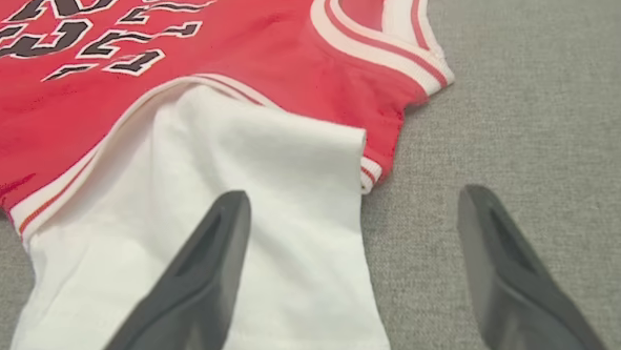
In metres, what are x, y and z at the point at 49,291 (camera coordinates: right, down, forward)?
(-0.084, 0.037, 0.177)

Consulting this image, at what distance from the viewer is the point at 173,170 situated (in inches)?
6.63

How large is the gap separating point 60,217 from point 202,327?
129 millimetres

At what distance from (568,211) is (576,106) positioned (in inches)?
1.97

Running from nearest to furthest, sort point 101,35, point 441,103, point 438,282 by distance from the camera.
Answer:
point 438,282
point 441,103
point 101,35

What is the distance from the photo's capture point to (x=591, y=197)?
160 mm

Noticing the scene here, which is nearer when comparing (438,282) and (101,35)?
(438,282)

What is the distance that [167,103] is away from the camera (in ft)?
0.58

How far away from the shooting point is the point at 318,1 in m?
0.27

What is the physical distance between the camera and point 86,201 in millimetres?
189

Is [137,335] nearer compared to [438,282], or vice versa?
[137,335]

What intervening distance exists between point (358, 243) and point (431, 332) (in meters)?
0.03

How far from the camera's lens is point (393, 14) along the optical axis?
0.805 feet

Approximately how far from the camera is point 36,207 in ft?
0.63

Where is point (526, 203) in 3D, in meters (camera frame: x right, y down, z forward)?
(0.069, 0.009, 0.163)

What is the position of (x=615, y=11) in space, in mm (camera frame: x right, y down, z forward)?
(141, -75, 222)

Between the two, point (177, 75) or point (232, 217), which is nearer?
point (232, 217)

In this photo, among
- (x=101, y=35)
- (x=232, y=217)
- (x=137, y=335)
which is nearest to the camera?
(x=137, y=335)

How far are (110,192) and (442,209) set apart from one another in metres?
0.11

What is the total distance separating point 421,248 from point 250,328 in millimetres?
56

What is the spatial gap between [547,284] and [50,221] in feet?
0.55

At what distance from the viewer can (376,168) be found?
0.566 feet

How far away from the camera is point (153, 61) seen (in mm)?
255
